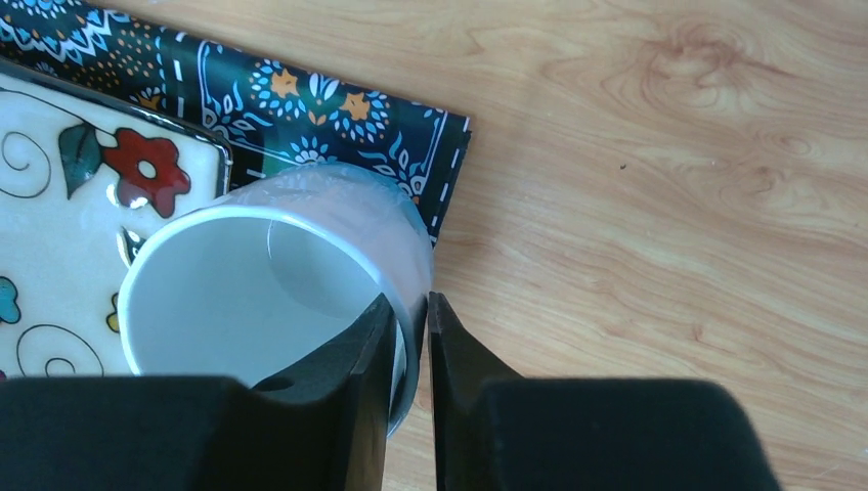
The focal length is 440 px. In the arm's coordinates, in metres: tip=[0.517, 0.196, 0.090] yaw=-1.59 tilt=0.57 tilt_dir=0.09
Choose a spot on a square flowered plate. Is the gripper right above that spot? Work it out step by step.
Square flowered plate: pixel (110, 168)
Spot straight below the gripper: (424, 256)
Gap right in the image ~ -0.137 m
Gap up in the image ~ 0.037 m
Image right, in the arm's axes = (cos(yaw), sin(yaw)) = (cos(-1.59), sin(-1.59)) = (-0.019, -1.000)
Image up, in the arm's axes = (-sin(yaw), cos(yaw)) = (1.000, -0.019)
Move = gap right * image right + gap up * image up = -0.137 * (-0.019, -1.000) + 0.037 * (1.000, -0.019) = (0.040, 0.136) m
Target = tip + move = (0.517, 0.196) + (0.040, 0.136) = (0.557, 0.332) m
Distance to move = sqrt(0.040**2 + 0.136**2) = 0.142 m
Lined up (within 0.02 m)? 0.142 >= 0.02, so no
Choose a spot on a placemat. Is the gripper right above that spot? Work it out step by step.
Placemat: pixel (297, 118)
Spot straight below the gripper: (424, 256)
Gap right in the image ~ -0.052 m
Gap up in the image ~ 0.058 m
Image right, in the arm's axes = (cos(yaw), sin(yaw)) = (cos(-1.59), sin(-1.59)) = (-0.019, -1.000)
Image up, in the arm's axes = (-sin(yaw), cos(yaw)) = (1.000, -0.019)
Move = gap right * image right + gap up * image up = -0.052 * (-0.019, -1.000) + 0.058 * (1.000, -0.019) = (0.059, 0.051) m
Target = tip + move = (0.517, 0.196) + (0.059, 0.051) = (0.576, 0.247) m
Distance to move = sqrt(0.059**2 + 0.051**2) = 0.078 m
Lined up (within 0.02 m)? 0.078 >= 0.02, so no
